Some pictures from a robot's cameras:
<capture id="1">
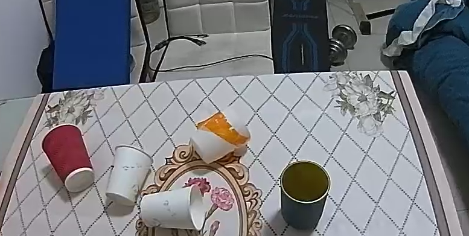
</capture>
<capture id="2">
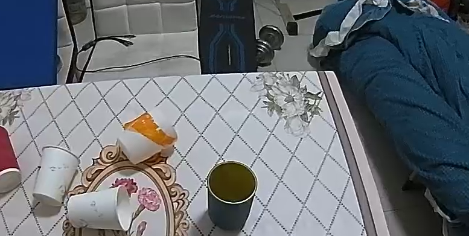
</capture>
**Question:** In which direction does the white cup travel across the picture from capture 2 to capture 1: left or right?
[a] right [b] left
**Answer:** a

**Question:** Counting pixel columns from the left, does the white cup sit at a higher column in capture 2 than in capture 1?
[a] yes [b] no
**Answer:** b

